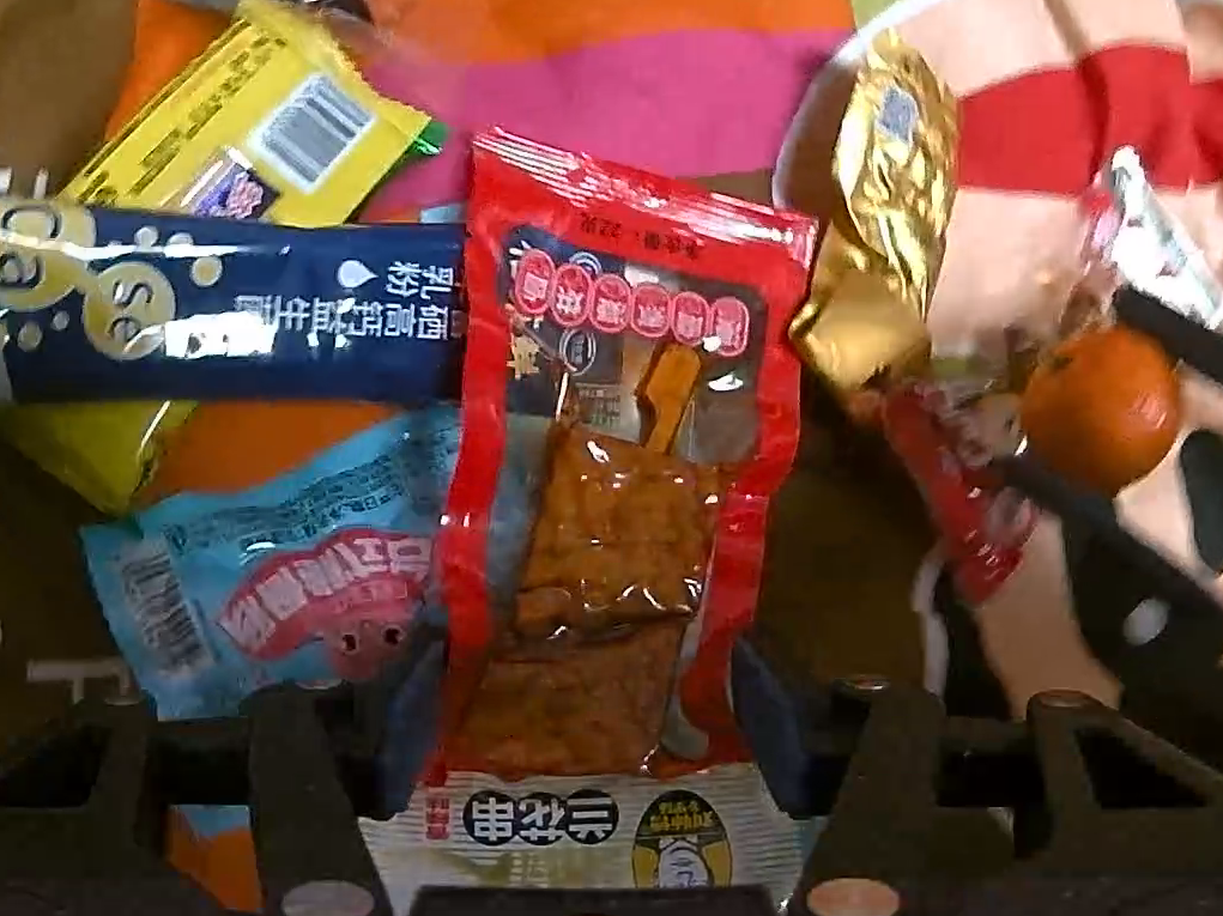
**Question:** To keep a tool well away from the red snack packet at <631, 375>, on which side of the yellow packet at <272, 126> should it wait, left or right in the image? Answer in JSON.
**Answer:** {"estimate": "left"}

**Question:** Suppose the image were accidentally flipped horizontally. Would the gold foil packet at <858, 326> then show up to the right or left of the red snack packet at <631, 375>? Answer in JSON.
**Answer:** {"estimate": "left"}

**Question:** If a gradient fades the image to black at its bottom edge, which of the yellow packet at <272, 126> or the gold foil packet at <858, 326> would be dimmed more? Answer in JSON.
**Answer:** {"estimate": "the gold foil packet"}

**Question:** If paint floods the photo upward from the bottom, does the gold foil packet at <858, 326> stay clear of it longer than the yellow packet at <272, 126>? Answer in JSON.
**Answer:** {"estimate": "no"}

